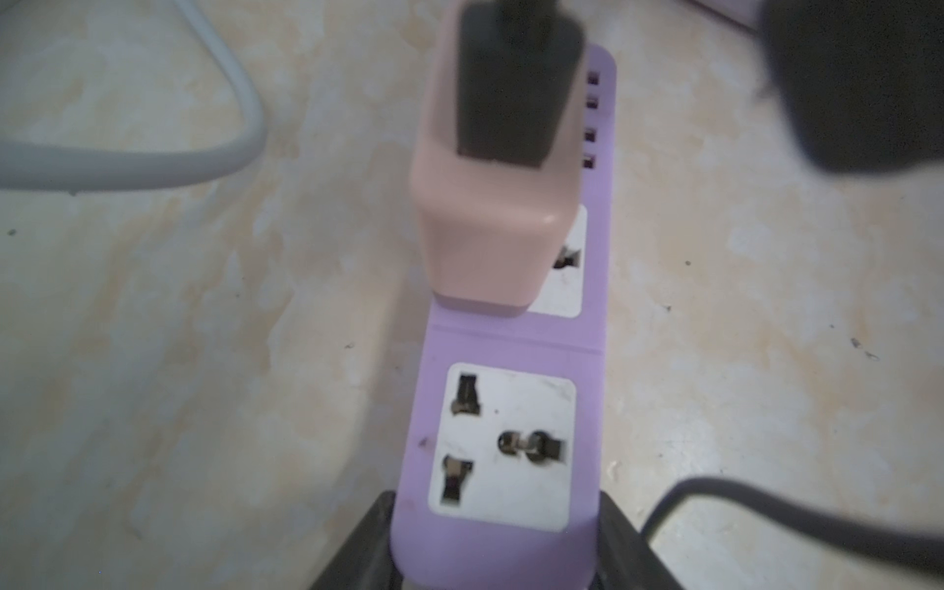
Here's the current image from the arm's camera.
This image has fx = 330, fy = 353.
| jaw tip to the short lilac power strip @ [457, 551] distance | 28 mm. |
